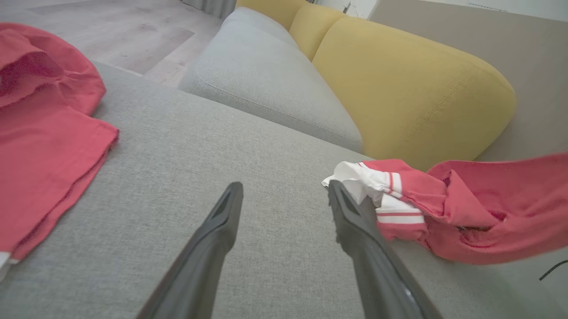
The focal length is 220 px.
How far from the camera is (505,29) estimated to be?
0.713m

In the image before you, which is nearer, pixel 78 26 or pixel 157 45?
pixel 78 26

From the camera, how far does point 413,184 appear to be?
259 millimetres

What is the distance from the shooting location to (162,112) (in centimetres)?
27.6

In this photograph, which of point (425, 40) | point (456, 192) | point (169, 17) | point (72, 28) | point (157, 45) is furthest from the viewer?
point (169, 17)

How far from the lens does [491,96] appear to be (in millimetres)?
544

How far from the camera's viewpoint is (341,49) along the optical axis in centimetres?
111.8

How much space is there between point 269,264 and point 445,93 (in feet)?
2.087

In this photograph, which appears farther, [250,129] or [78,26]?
[78,26]

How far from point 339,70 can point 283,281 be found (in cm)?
110.5

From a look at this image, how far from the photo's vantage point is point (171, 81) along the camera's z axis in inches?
44.18

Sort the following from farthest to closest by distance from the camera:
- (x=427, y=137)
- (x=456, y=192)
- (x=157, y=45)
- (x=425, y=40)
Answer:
(x=157, y=45) > (x=425, y=40) > (x=427, y=137) > (x=456, y=192)

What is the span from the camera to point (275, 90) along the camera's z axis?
59.6 centimetres

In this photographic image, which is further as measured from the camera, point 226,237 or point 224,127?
point 224,127

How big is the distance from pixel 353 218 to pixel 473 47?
113.7 cm

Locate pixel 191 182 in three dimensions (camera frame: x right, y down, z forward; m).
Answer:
(-0.089, 0.013, 0.208)

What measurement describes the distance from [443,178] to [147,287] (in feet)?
1.163

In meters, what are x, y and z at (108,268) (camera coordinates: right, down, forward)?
(-0.112, 0.064, 0.134)

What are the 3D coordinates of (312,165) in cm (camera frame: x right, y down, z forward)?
(4.3, -0.6, 32.8)

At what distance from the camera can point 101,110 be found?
0.231 m

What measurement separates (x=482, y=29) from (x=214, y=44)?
1014 mm

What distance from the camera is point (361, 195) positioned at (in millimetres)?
266

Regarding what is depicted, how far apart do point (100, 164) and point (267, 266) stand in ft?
0.545
